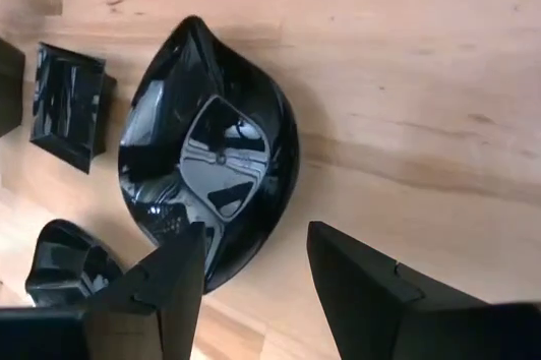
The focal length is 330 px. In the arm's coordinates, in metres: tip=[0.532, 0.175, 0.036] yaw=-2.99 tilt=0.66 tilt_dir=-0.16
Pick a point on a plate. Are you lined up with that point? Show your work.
Plate: pixel (208, 187)
Spot straight below the gripper: (274, 225)
Error right in the image ≈ -0.024 m
Error up in the image ≈ 0.012 m
Image right, in the arm's axes = (cos(yaw), sin(yaw)) = (cos(-2.99), sin(-2.99)) = (-0.989, -0.151)
Image up, in the arm's axes = (-sin(yaw), cos(yaw)) = (0.151, -0.989)
Move = error right · image right + error up · image up = -0.024 · (-0.989, -0.151) + 0.012 · (0.151, -0.989) = (0.026, -0.008) m
Target = tip + move = (0.532, 0.175) + (0.026, -0.008) = (0.558, 0.167) m
Length of the move = √(0.026² + (-0.008)²) = 0.027 m
Lined up (within 0.02 m)? 0.027 ≥ 0.02, so no
